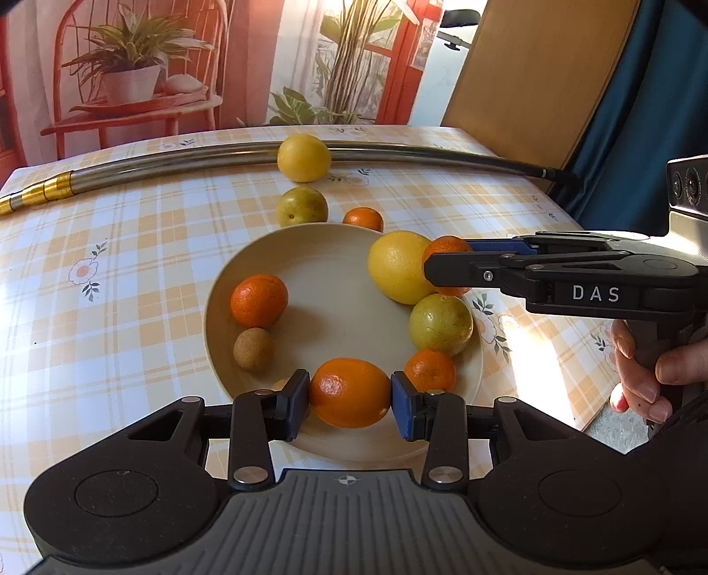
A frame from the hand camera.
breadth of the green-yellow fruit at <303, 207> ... 4.4cm
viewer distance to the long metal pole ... 31.6cm
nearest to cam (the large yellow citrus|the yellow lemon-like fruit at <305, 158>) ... the large yellow citrus
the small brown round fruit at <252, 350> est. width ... 2.5cm
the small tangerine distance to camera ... 29.3cm
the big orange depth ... 12.9cm
